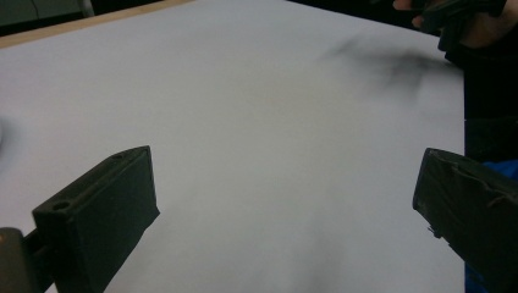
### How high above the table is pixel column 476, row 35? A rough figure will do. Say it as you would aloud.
Five centimetres.

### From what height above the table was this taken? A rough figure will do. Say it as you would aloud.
Fifteen centimetres.

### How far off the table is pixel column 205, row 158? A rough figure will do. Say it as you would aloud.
Zero centimetres.

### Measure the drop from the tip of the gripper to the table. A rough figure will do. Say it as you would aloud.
Seven centimetres.

